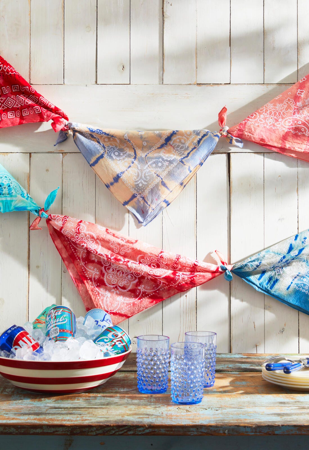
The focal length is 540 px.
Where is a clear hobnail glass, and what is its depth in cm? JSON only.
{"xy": [187, 372], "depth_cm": 110.7}
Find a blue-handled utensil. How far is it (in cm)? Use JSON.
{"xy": [278, 365], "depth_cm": 119.6}
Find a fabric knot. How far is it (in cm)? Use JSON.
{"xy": [43, 210], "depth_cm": 148.1}
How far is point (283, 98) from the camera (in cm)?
149.6
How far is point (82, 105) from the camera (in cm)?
152.3
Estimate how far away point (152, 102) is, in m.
1.52
